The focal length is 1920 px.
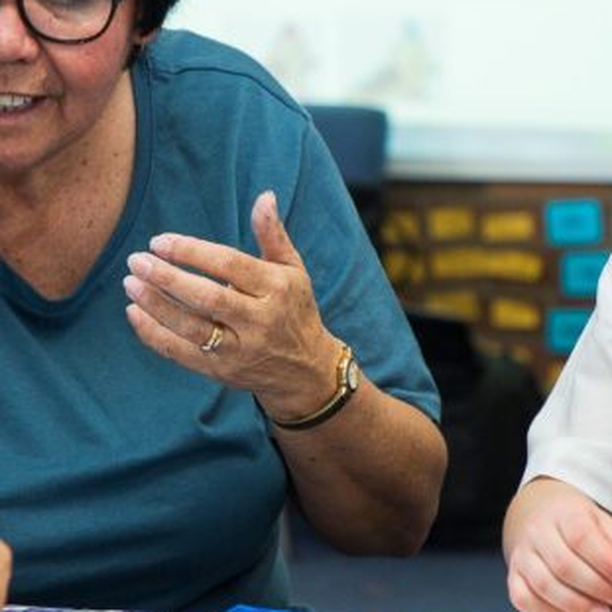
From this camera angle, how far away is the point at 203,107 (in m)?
1.63

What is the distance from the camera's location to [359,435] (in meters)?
1.48

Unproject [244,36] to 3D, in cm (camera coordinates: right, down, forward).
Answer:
(-11, -50, 354)

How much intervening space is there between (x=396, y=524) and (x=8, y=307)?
14.4 inches

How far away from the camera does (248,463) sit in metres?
1.54

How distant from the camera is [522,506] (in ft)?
4.48

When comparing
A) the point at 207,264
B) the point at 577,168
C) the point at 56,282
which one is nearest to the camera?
the point at 207,264

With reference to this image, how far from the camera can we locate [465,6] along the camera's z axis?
11.3 ft

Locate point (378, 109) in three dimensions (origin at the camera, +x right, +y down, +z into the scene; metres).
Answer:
(0.13, -0.34, 3.32)

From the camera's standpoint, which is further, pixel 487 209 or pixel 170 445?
pixel 487 209

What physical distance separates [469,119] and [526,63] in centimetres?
15

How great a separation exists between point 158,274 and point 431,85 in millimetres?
2261

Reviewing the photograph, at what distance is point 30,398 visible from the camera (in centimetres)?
148

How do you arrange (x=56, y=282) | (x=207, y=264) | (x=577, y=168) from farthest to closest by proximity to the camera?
(x=577, y=168), (x=56, y=282), (x=207, y=264)

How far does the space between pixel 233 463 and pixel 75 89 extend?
32cm

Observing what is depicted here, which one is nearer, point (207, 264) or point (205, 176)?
point (207, 264)

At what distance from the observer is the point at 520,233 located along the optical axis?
11.5 feet

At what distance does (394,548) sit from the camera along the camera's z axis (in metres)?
1.63

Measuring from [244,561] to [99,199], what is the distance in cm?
32

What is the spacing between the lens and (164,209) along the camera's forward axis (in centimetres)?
158

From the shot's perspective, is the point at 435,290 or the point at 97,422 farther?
the point at 435,290

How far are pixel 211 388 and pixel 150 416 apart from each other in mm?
56

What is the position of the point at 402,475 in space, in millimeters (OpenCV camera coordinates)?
(77, 135, 1543)
